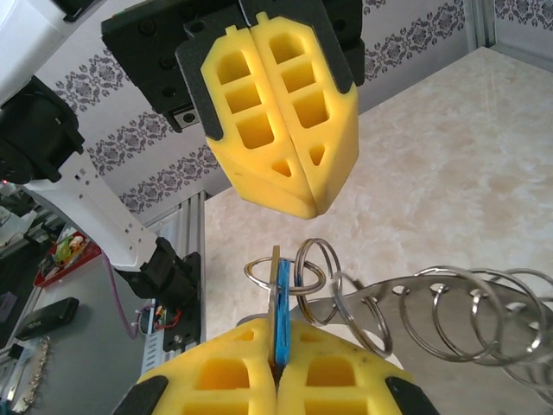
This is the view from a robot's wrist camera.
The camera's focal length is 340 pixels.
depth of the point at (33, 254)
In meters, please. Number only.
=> 1.300
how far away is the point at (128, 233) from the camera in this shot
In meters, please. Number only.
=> 0.487
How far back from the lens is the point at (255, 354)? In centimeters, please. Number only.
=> 7.2
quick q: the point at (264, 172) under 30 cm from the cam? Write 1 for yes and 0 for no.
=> 1
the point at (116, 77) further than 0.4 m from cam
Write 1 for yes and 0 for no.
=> 1
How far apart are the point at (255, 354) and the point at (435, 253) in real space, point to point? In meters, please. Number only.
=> 0.442
